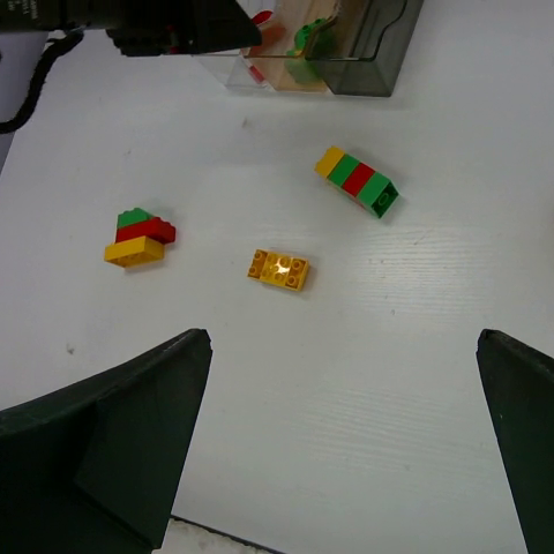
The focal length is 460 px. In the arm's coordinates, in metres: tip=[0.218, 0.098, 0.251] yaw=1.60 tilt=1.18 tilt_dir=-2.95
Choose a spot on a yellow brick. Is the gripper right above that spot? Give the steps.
Yellow brick: at (141, 251)
Spot straight below the gripper: (461, 383)
Error right in the picture ≈ -0.344 m
Error up in the picture ≈ 0.153 m
Picture right, in the arm's axes = (cos(yaw), sin(yaw)) = (cos(1.60), sin(1.60)) = (-0.029, 1.000)
Picture up, in the arm's axes = (-sin(yaw), cos(yaw)) = (-1.000, -0.029)
Move = error right · picture right + error up · picture up = -0.344 · (-0.029, 1.000) + 0.153 · (-1.000, -0.029) = (-0.143, -0.348) m
New position = tip + move = (0.218, 0.098) + (-0.143, -0.348) = (0.075, -0.250) m
Length of the move = √((-0.143)² + (-0.348)²) = 0.376 m
Lined up (within 0.02 m)? 0.376 ≥ 0.02, so no
